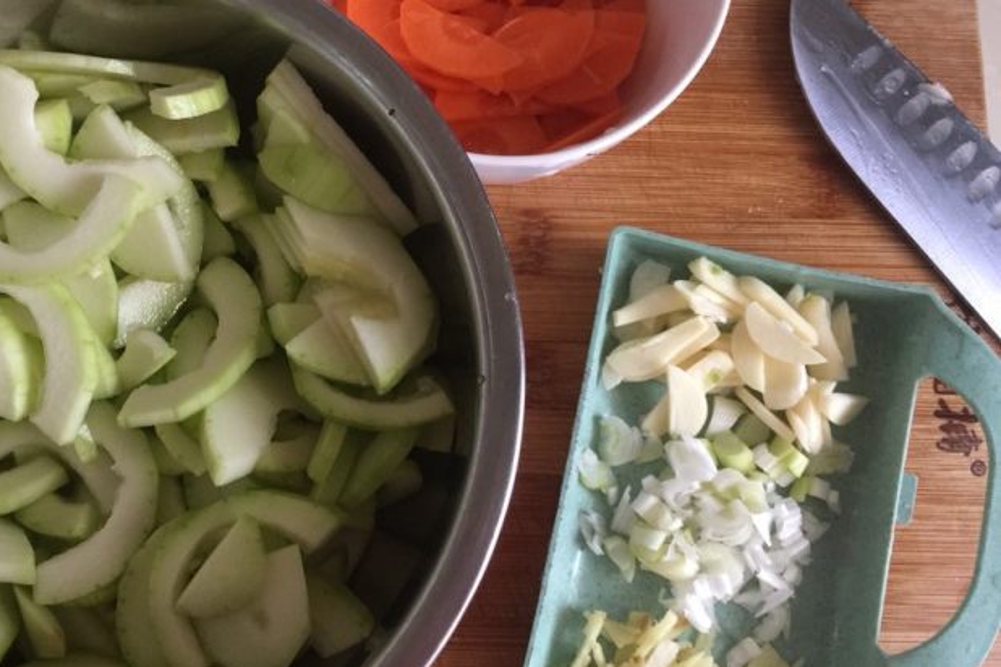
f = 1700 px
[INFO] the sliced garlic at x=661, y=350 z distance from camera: 462 millimeters
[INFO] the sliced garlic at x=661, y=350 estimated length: 31 millimeters
